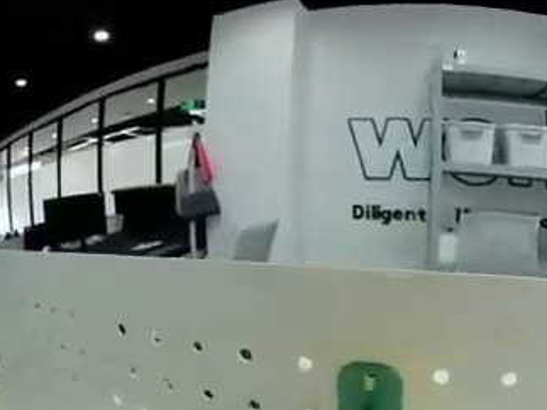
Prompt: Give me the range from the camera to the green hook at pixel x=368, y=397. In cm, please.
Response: roughly 11.5 centimetres

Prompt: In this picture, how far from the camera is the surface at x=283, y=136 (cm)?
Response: roughly 244.0 centimetres

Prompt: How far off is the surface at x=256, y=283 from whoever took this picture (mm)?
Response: roughly 131 millimetres

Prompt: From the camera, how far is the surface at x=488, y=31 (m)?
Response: roughly 2.084 metres

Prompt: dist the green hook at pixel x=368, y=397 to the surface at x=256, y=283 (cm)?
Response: roughly 6.0 centimetres

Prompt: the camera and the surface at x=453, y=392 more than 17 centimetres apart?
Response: no

